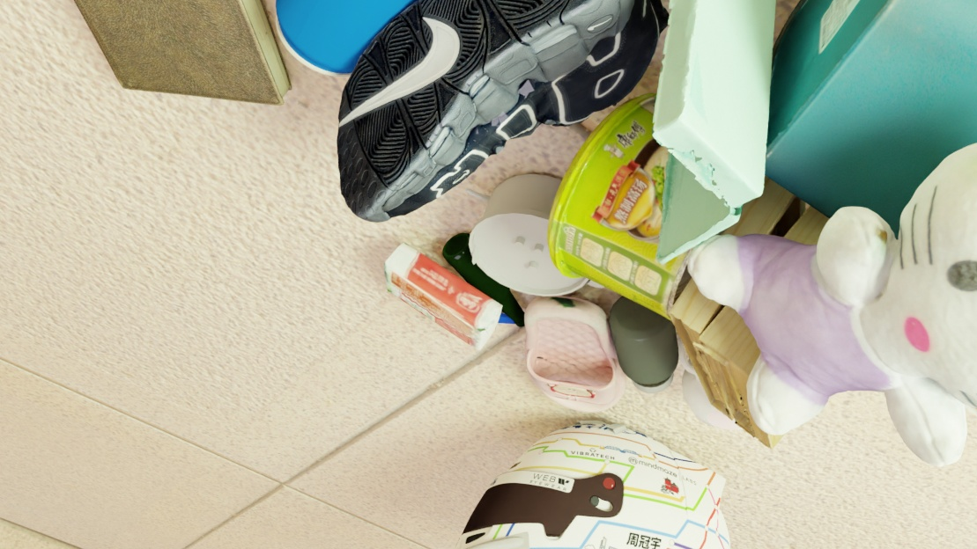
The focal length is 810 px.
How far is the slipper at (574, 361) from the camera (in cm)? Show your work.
Edge pixels: (576, 298), (576, 410)
Actual span parallel to the image plane ~ 11.4 cm
Span in pixels = 410 - 298 = 112 px
Depth = focal length * actual span / span in pixels = 810 * 11.4 / 112 = 82.4 cm
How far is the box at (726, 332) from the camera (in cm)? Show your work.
Edge pixels: (769, 179), (719, 410)
Actual span parallel to the image plane ~ 17.4 cm
Span in pixels = sqrt((769 - 719)**2 + (410 - 179)**2) = 236 px
Depth = focal length * actual span / span in pixels = 810 * 17.4 / 236 = 59.7 cm
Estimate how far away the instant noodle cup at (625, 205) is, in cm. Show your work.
Edge pixels: (630, 99), (667, 317)
Actual span parallel to the image plane ~ 15.2 cm
Span in pixels = sqrt((667 - 630)**2 + (317 - 99)**2) = 221 px
Depth = focal length * actual span / span in pixels = 810 * 15.2 / 221 = 55.7 cm
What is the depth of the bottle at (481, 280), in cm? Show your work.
Edge pixels: (454, 235), (520, 326)
Actual span parallel to the image plane ~ 10.9 cm
Span in pixels = sqrt((520 - 454)**2 + (326 - 235)**2) = 112 px
Depth = focal length * actual span / span in pixels = 810 * 10.9 / 112 = 78.8 cm
